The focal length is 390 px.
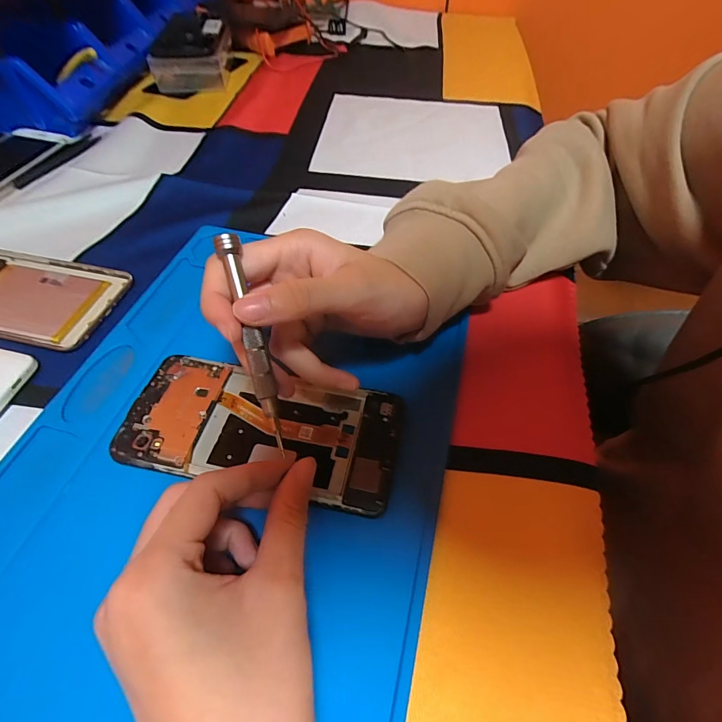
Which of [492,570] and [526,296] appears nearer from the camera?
[492,570]

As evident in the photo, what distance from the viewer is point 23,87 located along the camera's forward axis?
39.0cm

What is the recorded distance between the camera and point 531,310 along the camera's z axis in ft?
0.920

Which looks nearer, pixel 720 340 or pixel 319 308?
pixel 319 308

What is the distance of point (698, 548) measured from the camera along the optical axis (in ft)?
0.877

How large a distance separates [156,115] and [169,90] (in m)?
0.036

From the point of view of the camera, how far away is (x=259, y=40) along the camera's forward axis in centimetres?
55.5

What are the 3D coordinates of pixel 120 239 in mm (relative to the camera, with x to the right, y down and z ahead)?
(-199, -100, 327)

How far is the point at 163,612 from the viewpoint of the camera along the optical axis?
11.8 centimetres

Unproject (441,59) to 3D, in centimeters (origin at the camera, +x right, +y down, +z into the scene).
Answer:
(12.6, -47.3, 61.7)

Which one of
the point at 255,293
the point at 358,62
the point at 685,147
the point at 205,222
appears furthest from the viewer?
the point at 358,62

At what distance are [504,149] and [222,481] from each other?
44.4 centimetres

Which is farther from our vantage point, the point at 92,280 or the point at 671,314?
the point at 671,314

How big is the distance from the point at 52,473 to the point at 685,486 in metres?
0.444

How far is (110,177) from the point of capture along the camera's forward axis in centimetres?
37.0

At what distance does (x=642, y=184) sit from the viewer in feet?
0.905

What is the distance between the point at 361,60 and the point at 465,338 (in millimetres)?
565

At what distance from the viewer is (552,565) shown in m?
0.179

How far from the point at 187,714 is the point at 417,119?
21.08 inches

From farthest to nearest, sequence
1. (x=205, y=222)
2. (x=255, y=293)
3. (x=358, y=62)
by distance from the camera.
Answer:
1. (x=358, y=62)
2. (x=205, y=222)
3. (x=255, y=293)

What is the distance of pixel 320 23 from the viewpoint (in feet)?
2.085

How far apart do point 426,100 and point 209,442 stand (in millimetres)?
486

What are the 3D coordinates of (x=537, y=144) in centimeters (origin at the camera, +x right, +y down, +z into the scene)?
(13.7, -16.9, 30.3)
